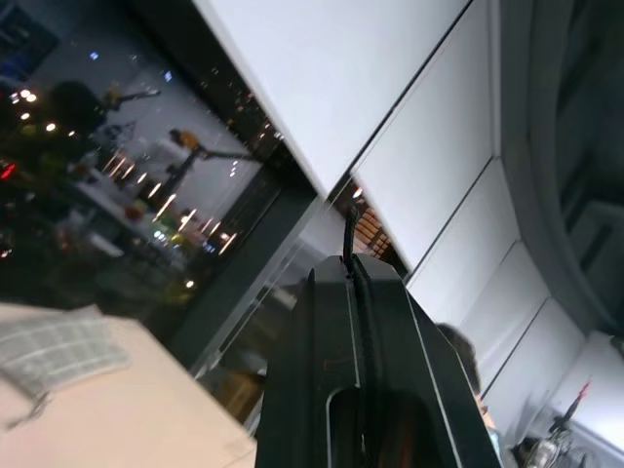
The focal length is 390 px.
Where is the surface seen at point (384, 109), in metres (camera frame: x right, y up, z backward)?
(0.271, 0.495, -1.489)

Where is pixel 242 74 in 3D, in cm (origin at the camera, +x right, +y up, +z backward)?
(-19.3, 43.6, -102.3)

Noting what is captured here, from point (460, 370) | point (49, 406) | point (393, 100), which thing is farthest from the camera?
point (393, 100)

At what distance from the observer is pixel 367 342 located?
66 millimetres

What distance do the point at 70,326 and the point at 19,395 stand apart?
5.69 inches

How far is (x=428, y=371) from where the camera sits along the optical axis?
61 millimetres

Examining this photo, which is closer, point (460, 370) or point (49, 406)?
point (460, 370)

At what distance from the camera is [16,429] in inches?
15.83

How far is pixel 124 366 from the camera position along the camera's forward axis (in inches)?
25.18

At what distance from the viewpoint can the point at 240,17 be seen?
93.4 cm

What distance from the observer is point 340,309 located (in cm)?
7.3

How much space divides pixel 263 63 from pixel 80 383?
2.856 feet

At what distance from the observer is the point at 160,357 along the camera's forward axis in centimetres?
80.0

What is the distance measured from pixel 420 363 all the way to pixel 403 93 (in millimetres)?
1605

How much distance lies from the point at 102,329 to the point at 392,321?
70.4 centimetres

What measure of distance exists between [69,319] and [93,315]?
2.28 inches

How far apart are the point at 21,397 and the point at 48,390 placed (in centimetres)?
2.6

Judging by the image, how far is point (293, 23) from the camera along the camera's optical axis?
1045mm

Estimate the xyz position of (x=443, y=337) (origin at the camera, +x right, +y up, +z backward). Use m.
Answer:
(0.023, -0.018, -0.068)

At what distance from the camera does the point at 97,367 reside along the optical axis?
1.865 ft

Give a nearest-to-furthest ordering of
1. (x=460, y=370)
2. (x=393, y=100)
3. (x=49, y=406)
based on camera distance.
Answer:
(x=460, y=370), (x=49, y=406), (x=393, y=100)

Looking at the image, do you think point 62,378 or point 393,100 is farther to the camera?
point 393,100
